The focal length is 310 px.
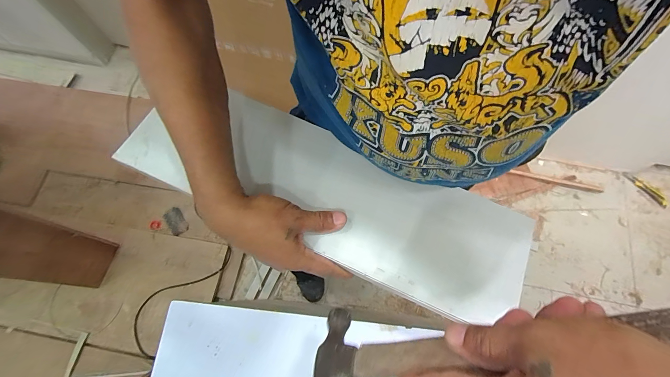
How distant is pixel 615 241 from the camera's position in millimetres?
1327

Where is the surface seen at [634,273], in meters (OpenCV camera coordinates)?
(1.232, 0.351, 1.267)

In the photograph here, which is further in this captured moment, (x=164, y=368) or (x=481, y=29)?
(x=164, y=368)

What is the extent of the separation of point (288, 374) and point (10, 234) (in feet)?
3.063

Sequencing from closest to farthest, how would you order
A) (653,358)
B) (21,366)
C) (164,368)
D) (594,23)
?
1. (653,358)
2. (594,23)
3. (164,368)
4. (21,366)

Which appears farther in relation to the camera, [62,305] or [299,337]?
[62,305]

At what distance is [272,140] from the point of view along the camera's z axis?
15.45 inches

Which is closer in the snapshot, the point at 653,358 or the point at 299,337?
the point at 653,358

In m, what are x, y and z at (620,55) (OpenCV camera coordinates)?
(0.164, -0.076, 0.177)

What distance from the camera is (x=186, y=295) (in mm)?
1197

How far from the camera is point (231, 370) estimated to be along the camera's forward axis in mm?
436

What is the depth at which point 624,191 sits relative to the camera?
137.7 cm

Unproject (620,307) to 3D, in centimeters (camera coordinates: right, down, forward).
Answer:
(111.6, 46.6, 120.3)

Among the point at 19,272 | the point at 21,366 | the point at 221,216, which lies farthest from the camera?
the point at 21,366

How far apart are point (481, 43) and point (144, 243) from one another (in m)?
1.447

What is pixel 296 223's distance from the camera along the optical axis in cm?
31.8

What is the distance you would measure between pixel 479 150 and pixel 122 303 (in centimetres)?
140.1

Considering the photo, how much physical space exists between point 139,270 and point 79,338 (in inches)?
11.24

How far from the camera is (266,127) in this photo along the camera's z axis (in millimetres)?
397

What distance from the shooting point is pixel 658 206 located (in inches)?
53.67

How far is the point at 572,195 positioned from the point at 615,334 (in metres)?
1.539

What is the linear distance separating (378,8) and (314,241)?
9.53 inches

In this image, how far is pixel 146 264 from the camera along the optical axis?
1250 mm
